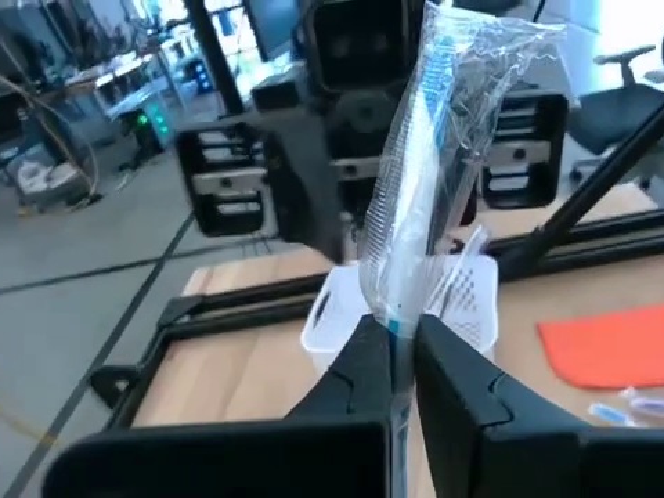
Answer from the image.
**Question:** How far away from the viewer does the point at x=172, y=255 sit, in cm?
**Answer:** 277.3

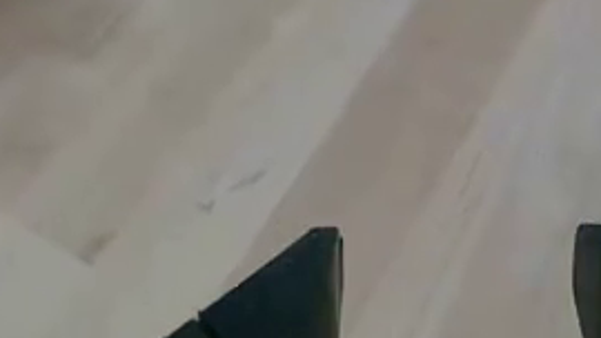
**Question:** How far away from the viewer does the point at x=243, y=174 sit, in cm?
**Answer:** 27.4

